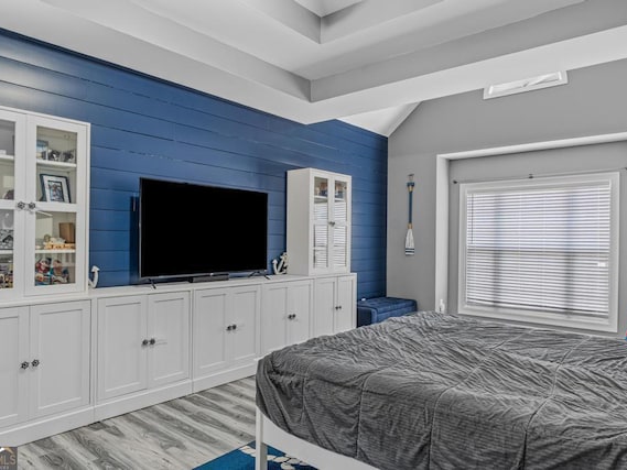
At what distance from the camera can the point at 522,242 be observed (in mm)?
5183

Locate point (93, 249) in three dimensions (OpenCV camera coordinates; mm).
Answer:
(-1595, 103, 3101)

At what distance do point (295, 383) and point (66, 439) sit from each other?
1598mm

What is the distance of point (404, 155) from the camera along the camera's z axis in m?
5.83

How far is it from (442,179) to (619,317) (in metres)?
2.38

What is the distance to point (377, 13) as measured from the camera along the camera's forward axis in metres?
3.04

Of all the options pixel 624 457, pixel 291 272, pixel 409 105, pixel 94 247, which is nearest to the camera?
pixel 624 457

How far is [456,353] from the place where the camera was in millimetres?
2269

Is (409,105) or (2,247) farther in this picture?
(409,105)

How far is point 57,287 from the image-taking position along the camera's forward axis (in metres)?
2.69

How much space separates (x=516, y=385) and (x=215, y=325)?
2361mm

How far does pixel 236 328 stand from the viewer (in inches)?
145

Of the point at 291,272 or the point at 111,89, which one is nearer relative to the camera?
the point at 111,89

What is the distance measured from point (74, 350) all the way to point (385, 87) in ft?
10.0

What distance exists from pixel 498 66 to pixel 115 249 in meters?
3.17

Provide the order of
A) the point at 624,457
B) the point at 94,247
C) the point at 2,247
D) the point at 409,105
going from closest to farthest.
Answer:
the point at 624,457 → the point at 2,247 → the point at 94,247 → the point at 409,105

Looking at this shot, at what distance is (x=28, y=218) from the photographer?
8.40 feet

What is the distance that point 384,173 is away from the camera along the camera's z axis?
599cm

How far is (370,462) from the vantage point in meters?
1.75

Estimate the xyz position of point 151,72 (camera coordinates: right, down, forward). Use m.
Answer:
(-1.24, -1.25, 3.30)

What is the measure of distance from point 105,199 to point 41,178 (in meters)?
0.54

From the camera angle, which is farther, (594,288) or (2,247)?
(594,288)

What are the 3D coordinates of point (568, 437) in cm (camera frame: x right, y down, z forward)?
(80, 64, 140)
